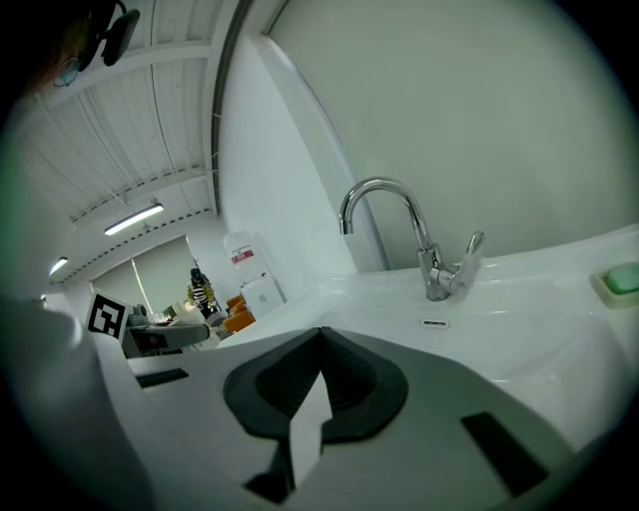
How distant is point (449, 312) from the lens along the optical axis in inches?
8.30

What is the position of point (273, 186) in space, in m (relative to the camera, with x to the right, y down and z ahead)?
(-0.245, -0.348, 0.730)

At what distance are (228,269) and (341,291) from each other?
3882mm

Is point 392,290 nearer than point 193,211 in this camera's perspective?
Yes

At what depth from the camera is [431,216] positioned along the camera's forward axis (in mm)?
371

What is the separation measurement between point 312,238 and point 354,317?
36.8cm

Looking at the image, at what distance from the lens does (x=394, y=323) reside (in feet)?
0.91

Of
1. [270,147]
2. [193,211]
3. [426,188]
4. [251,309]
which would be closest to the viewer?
[426,188]

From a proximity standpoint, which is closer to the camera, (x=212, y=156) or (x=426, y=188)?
(x=426, y=188)

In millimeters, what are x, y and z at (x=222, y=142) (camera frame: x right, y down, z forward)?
(-1189, -1343, 1396)

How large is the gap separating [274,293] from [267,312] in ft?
0.58

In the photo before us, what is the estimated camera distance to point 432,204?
358mm

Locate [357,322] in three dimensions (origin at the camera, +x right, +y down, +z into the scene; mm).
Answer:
(89, 166, 334)

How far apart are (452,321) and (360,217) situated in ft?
1.37

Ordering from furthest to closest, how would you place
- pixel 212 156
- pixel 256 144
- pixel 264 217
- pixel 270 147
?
pixel 212 156 → pixel 264 217 → pixel 256 144 → pixel 270 147

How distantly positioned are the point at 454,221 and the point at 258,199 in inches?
42.06

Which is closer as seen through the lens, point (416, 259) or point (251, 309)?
point (416, 259)

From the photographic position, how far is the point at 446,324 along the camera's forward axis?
0.665 feet

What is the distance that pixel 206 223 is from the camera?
131.78 inches

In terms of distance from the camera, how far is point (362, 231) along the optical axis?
20.49 inches

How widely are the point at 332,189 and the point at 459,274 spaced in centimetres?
42.3

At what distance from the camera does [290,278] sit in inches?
39.99

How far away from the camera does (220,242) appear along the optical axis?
3.50 m
